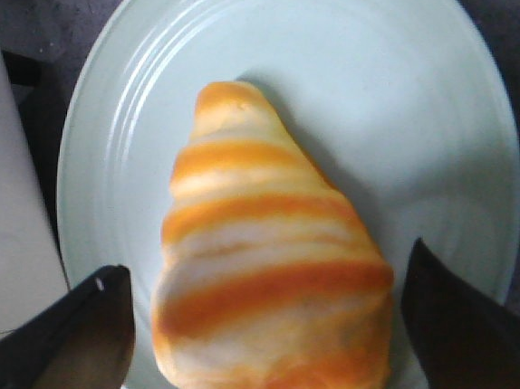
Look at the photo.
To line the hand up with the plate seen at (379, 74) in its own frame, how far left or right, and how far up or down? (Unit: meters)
It's 0.040m to the right and 0.048m up.
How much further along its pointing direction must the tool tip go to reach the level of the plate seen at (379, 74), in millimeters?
63mm along the approach axis.
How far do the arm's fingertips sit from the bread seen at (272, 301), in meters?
Looks like 0.003m.
